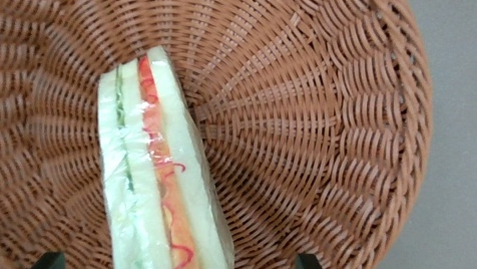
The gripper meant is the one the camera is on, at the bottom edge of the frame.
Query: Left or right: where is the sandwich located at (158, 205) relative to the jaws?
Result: left
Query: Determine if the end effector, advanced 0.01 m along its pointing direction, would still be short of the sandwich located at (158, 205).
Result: yes
